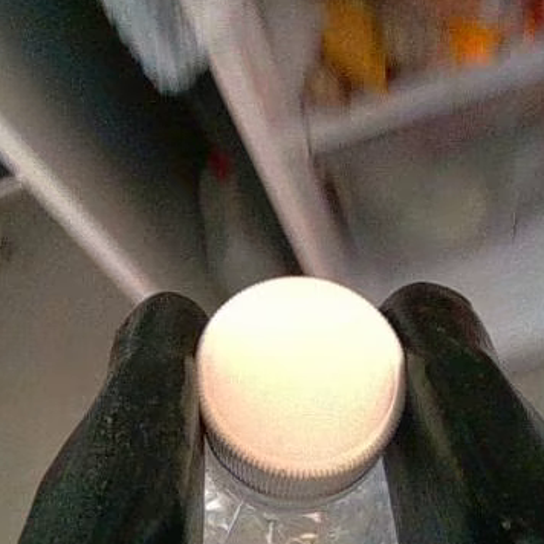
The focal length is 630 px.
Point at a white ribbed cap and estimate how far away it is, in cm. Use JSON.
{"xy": [300, 359], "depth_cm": 8.2}
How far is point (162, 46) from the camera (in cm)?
33.3
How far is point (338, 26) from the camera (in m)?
0.541
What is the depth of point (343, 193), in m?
0.653
